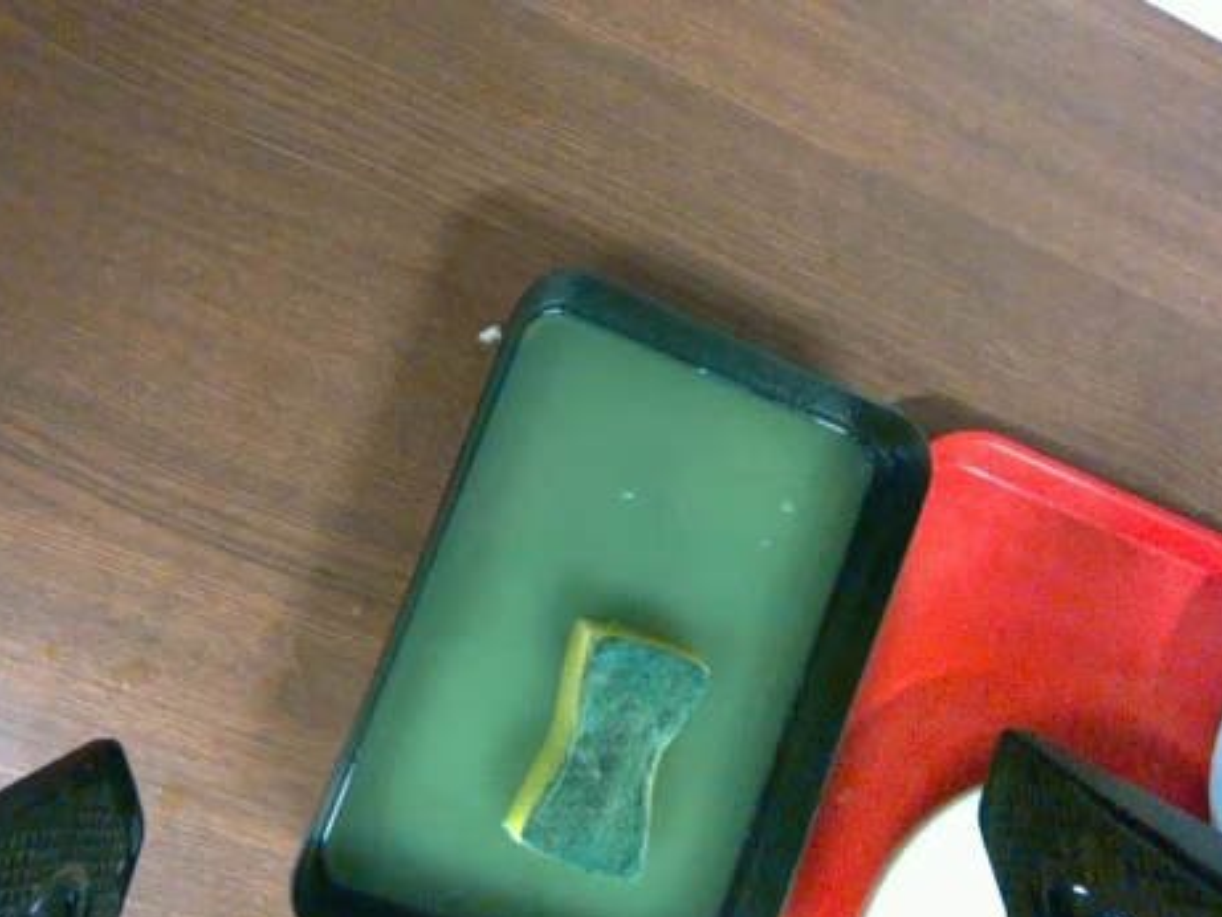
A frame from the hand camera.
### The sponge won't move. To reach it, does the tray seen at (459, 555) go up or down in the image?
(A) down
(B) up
A

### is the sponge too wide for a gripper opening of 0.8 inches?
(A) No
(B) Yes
B

